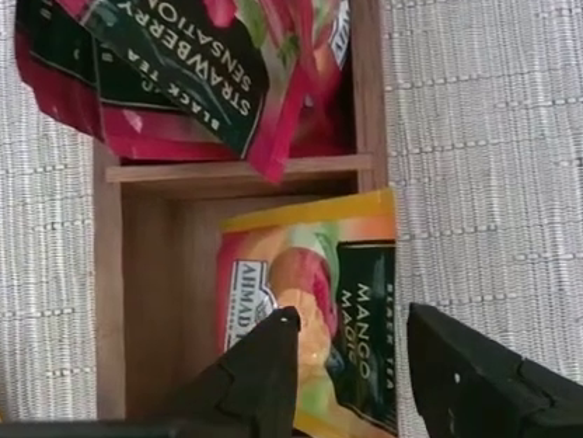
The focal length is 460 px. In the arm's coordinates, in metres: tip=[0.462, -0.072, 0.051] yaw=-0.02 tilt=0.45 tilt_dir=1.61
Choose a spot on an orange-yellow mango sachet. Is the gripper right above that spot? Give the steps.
Orange-yellow mango sachet: pixel (324, 310)
Spot straight below the gripper: (348, 316)
Error right in the image ≈ -0.006 m
Error up in the image ≈ 0.002 m
Image right, in the arm's axes = (cos(yaw), sin(yaw)) = (cos(-0.02), sin(-0.02)) = (1.000, -0.020)
Image up, in the arm's axes = (-sin(yaw), cos(yaw)) = (0.020, 1.000)
Move = error right * image right + error up * image up = -0.006 * (1.000, -0.020) + 0.002 * (0.020, 1.000) = (-0.006, 0.002) m
Goal = tip + move = (0.462, -0.072) + (-0.006, 0.002) = (0.456, -0.070) m
Distance to move = sqrt((-0.006)^2 + 0.002^2) = 0.006 m
Lined up (within 0.02 m)? 0.006 < 0.02, so yes
